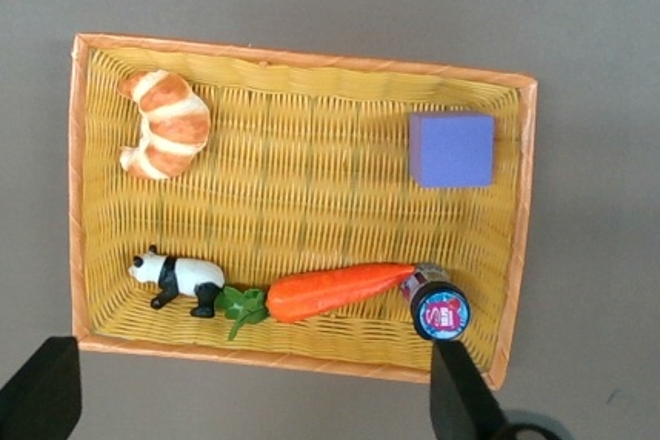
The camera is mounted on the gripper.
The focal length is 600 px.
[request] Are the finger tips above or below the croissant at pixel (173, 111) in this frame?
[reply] Below.
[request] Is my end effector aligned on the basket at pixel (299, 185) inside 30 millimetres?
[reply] Yes.
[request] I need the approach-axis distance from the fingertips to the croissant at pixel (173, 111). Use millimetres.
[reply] Around 363 millimetres.
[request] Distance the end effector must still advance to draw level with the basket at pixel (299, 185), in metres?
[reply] Around 0.411 metres.
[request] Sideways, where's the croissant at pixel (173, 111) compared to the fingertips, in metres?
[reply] Left by 0.095 metres.
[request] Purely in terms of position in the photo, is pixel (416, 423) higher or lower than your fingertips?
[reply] Lower.
